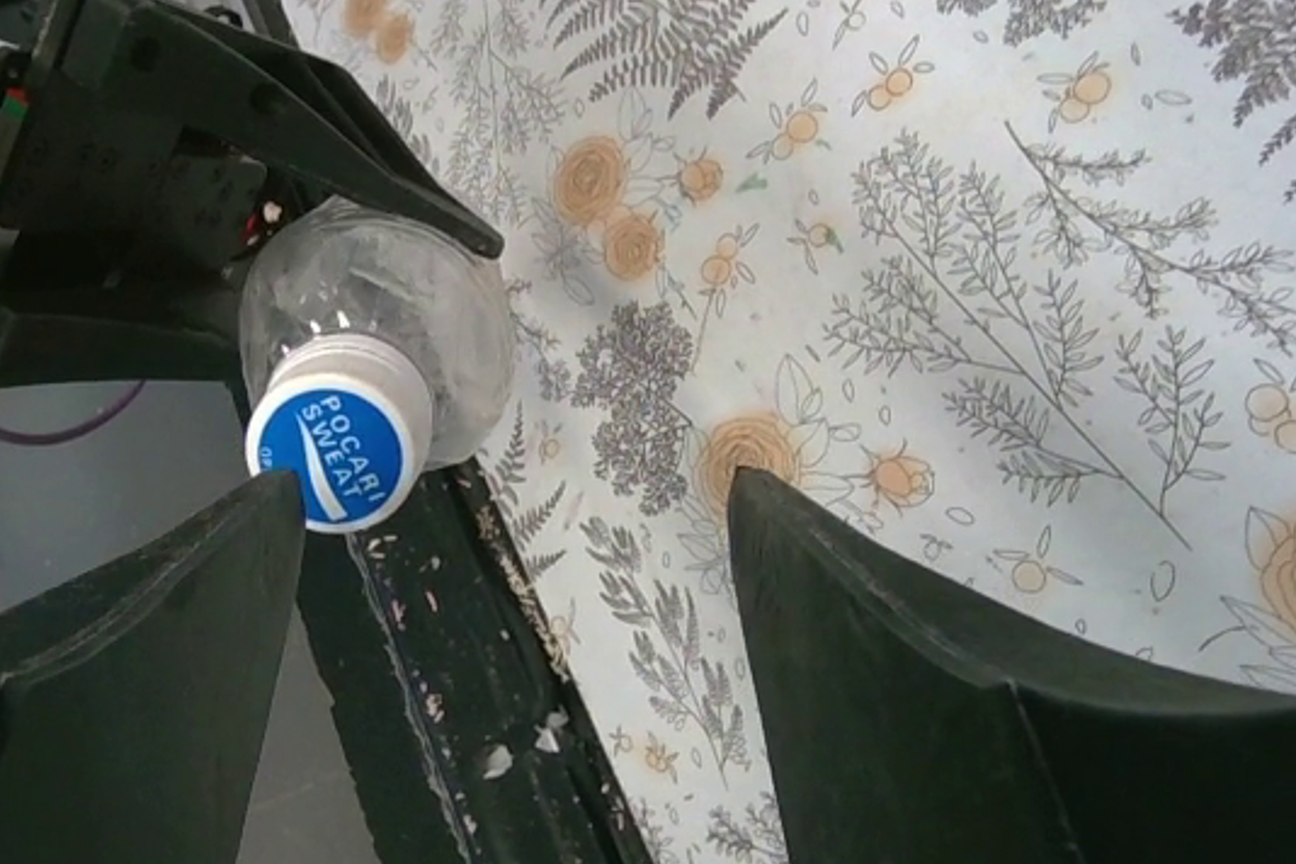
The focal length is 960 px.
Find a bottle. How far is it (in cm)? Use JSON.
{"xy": [374, 343], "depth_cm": 17.5}
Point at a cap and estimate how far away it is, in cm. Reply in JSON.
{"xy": [343, 413], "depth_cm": 15.8}
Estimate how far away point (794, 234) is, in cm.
34.6
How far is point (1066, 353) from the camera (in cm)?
28.3
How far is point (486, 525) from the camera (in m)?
0.441
